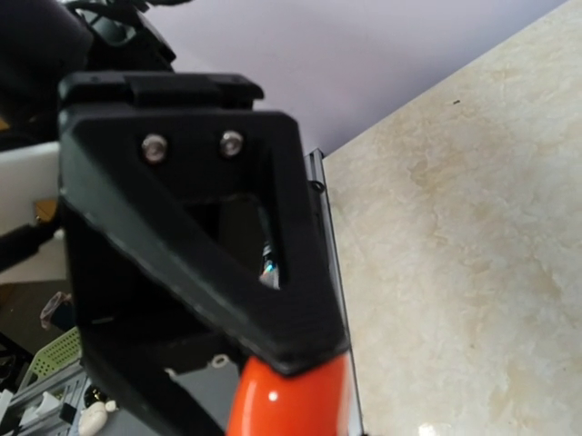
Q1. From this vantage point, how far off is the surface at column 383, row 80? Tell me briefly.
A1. The distance from the camera to the surface at column 383, row 80 is 74.2 cm.

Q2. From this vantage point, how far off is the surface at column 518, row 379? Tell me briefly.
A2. The distance from the camera to the surface at column 518, row 379 is 30.3 cm.

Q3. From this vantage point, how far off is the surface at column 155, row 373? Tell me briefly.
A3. The distance from the camera to the surface at column 155, row 373 is 12.4 cm.

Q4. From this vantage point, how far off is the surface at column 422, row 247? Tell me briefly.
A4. The distance from the camera to the surface at column 422, row 247 is 46.6 cm.

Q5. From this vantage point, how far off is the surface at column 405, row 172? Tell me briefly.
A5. The distance from the camera to the surface at column 405, row 172 is 58.3 cm.

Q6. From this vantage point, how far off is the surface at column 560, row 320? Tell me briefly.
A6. The distance from the camera to the surface at column 560, row 320 is 31.1 cm.

